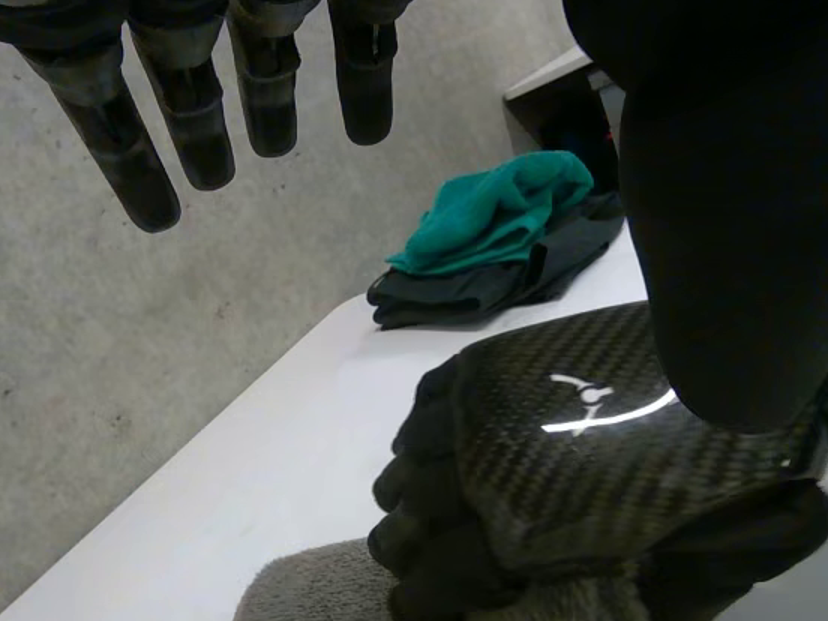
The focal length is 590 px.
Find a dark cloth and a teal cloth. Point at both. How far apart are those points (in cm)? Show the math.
Dark cloth: pixel (468, 296), depth ≈ 59.1 cm
Teal cloth: pixel (489, 216), depth ≈ 62.3 cm
Offset in the image plane ≈ 9.1 cm
Depth offset = 62.3 - 59.1 = 3.2 cm
Distance = sqrt(offset in the image plane^2 + depth offset^2) = sqrt(9.1^2 + 3.2^2) = 9.6 cm
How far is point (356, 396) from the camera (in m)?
0.601
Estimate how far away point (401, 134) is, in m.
1.216
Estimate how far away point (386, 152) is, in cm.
116.8
